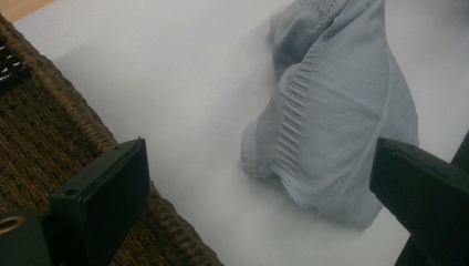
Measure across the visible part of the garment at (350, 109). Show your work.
Physical size ≈ 12.4 cm
Edges: (274, 91), (417, 125)
Apparent size = √((417 - 274)² + (125 - 91)²) = 147 px
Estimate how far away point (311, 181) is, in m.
0.174
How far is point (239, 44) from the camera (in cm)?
30.1
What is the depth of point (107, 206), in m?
0.066
